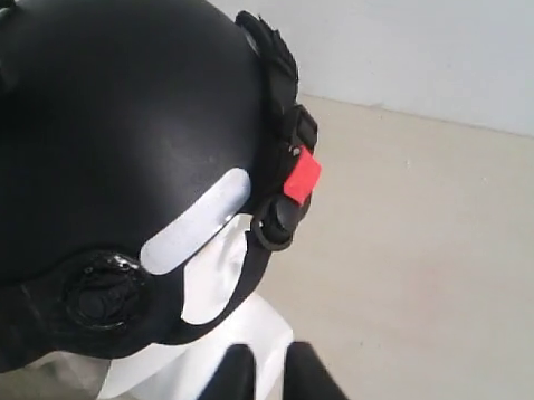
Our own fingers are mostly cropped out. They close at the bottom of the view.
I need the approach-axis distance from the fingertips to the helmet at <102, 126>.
0.148m

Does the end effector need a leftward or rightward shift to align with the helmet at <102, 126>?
Left

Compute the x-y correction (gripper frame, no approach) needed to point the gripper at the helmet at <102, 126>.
0.074m to the left, then 0.031m up

